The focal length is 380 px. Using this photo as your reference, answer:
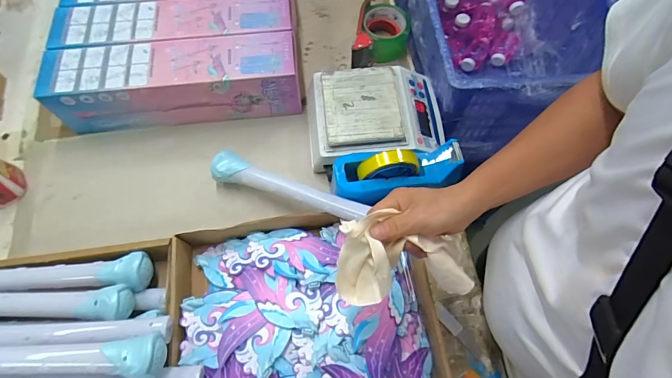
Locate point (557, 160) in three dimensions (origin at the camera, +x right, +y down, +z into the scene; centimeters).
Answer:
(23.6, -3.1, 40.1)

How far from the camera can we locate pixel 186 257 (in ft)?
1.850

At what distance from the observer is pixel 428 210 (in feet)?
1.284

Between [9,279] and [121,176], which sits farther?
[121,176]

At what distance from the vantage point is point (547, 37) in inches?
34.63

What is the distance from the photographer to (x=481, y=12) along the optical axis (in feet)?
3.157

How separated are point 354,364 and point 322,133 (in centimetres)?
35.3

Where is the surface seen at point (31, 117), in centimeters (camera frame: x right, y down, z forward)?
(-56.7, -13.3, 70.1)

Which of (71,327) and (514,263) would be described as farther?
(71,327)

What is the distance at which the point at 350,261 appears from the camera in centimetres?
43.2

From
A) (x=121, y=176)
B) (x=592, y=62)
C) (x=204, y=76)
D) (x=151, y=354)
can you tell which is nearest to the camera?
(x=151, y=354)

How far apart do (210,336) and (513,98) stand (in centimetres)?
61.7

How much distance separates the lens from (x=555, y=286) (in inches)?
12.60

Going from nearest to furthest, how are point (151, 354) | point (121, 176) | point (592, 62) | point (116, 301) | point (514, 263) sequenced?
point (514, 263) < point (151, 354) < point (116, 301) < point (121, 176) < point (592, 62)

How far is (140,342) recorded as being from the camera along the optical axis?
0.447 m

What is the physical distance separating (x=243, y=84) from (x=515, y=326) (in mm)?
510

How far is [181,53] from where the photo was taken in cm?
62.1

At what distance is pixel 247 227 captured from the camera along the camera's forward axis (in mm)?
578

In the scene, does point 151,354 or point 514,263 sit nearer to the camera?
point 514,263

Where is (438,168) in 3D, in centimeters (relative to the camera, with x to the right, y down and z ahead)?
(15.2, -3.1, 55.9)

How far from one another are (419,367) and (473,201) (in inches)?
10.09

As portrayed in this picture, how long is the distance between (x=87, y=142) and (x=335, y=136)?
455 mm

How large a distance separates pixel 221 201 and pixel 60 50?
1.180 feet
